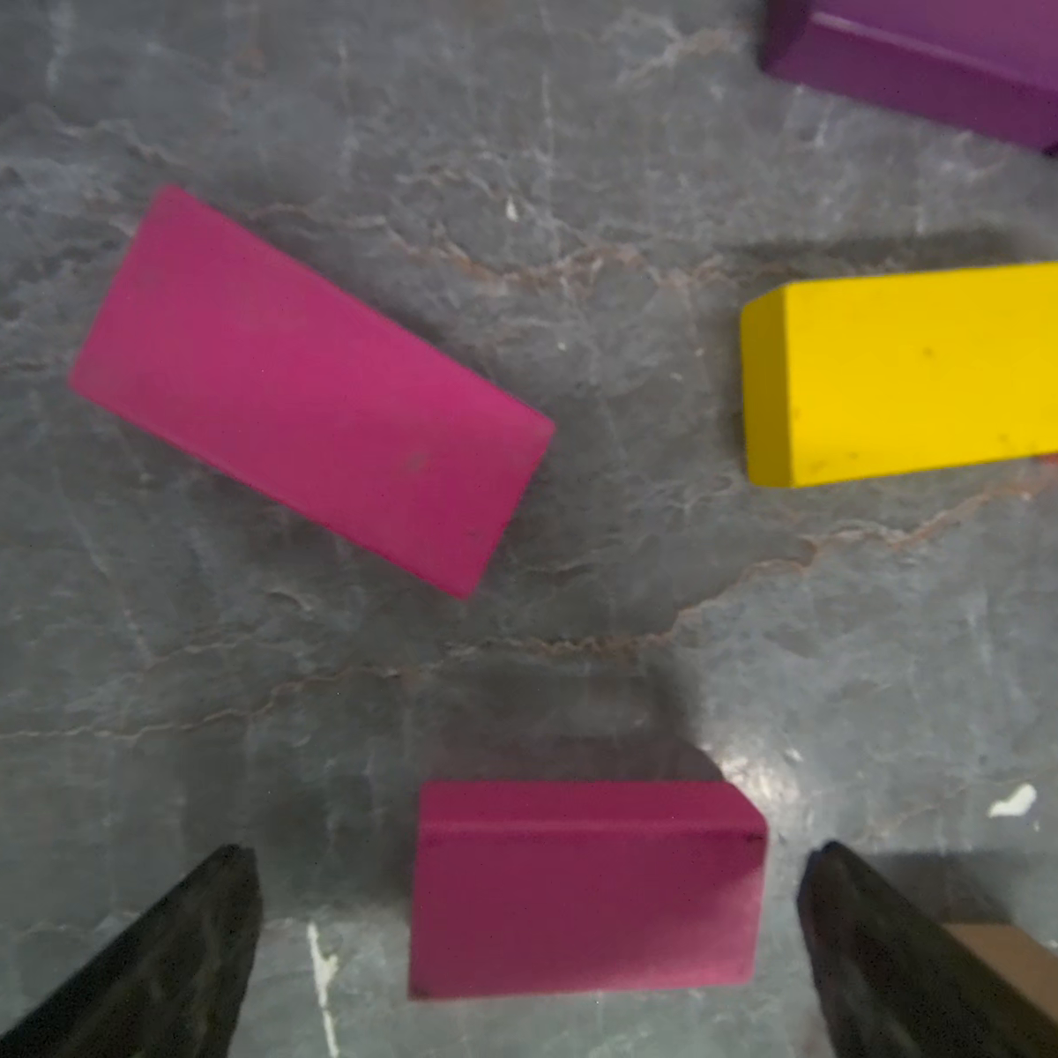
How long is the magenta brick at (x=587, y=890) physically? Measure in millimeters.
About 59 millimeters, I think.
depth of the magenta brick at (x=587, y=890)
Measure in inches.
Looks like 3.8 inches.
